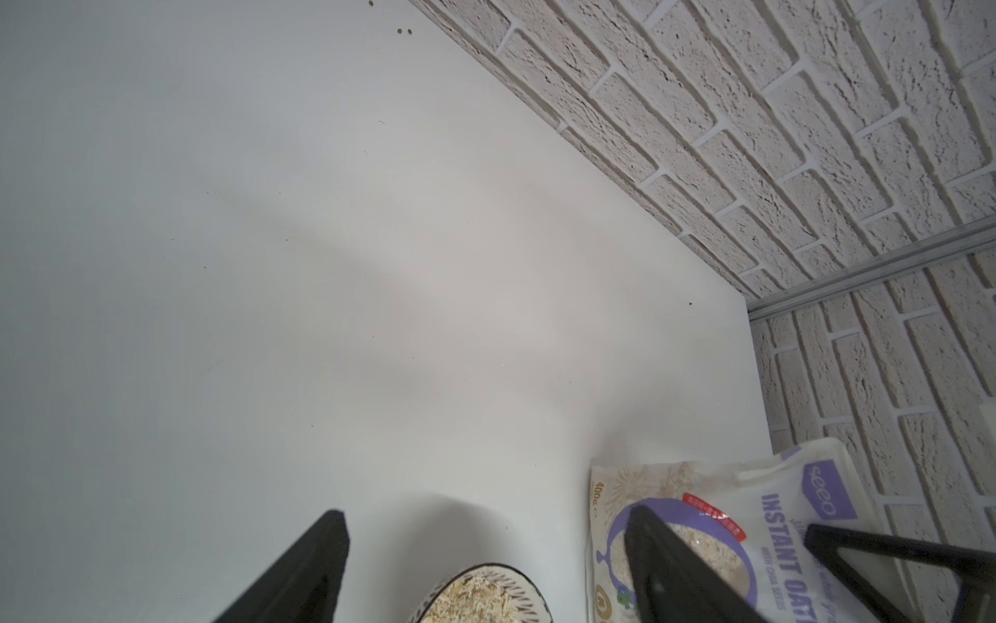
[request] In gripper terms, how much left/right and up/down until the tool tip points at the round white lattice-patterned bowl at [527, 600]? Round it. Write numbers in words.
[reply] two centimetres right, then eighteen centimetres down
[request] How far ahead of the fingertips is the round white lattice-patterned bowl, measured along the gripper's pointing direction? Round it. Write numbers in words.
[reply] seven centimetres
